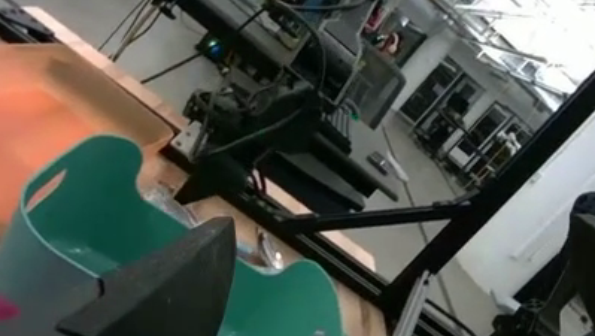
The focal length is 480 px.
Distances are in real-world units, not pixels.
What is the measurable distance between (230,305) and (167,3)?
3.171ft

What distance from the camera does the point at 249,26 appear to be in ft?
4.102

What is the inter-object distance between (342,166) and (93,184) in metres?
0.847

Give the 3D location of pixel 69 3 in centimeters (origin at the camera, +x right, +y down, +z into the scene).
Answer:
(-154.0, -112.3, 345.7)

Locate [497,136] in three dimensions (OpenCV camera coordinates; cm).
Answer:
(208.1, -32.5, 480.8)

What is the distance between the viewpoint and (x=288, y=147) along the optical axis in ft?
1.772

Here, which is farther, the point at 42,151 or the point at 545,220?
the point at 545,220

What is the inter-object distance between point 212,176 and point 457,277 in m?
4.066

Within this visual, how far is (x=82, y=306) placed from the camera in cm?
7.0

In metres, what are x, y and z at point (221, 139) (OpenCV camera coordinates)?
(-0.087, -0.034, 0.584)

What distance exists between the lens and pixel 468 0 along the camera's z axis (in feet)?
15.567

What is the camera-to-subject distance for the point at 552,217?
4131 mm

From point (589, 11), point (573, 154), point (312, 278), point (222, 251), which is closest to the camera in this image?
point (222, 251)

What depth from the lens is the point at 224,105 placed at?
0.577m

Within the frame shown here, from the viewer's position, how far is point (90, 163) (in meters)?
0.450

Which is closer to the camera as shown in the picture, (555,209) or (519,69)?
(555,209)

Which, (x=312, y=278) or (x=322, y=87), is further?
(x=322, y=87)

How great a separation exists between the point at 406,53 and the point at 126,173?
4.730 m

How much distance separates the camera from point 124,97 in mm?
689

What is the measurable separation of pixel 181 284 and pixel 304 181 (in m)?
1.157

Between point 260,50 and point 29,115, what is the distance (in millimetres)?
653

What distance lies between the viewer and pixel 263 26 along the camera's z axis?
1.340 metres

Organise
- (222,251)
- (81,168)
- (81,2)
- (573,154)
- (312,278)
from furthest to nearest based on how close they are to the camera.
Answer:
1. (573,154)
2. (81,2)
3. (312,278)
4. (81,168)
5. (222,251)
